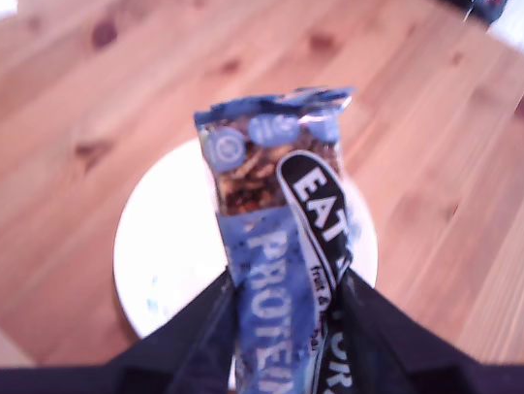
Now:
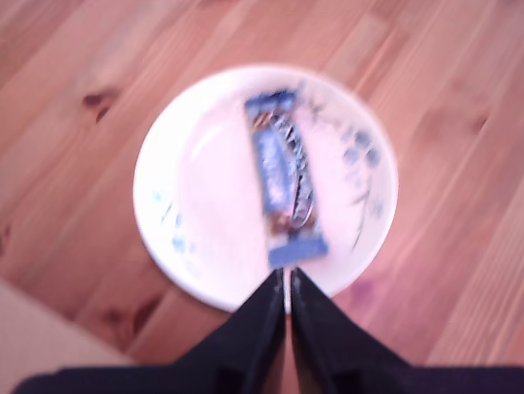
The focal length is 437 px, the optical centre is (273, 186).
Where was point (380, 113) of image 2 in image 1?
[361, 191]
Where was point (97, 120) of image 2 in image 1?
[86, 169]
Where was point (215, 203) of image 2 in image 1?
[196, 262]
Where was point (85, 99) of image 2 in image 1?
[77, 148]
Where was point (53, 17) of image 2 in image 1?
[58, 69]
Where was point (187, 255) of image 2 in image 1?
[162, 313]
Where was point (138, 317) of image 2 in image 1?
hidden
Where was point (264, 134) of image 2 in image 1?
hidden
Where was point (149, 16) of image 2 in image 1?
[152, 80]
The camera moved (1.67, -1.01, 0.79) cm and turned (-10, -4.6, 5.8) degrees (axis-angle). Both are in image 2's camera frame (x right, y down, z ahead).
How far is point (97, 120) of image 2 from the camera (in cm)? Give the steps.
Match in image 1: (86, 169)
Lens distortion: small
With the camera's turn undone = (86, 169) rotated by (10, 4.6, -5.8) degrees = (119, 110)
Shift in x = 119 - 97 = 22 px
Pixels from centre = 119 - 273 = -154 px
Depth = (focal length * move right - pixels from centre * move ahead) / shift = (437 * 1.67 - (-154) * 0.79) / 22 = (729.79 - (-121.66)) / 22 = 851.45 / 22 = 38.7 cm
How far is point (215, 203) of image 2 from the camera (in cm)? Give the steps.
Match in image 1: (196, 262)
Lens distortion: small
With the camera's turn undone = (196, 262) rotated by (10, 4.6, -5.8) degrees = (237, 190)
Shift in x = 237 - 215 = 22 px
Pixels from centre = 237 - 273 = -36 px
Depth = (focal length * move right - pixels from centre * move ahead) / shift = (437 * 1.67 - (-36) * 0.79) / 22 = (729.79 - (-28.44)) / 22 = 758.23 / 22 = 34.5 cm
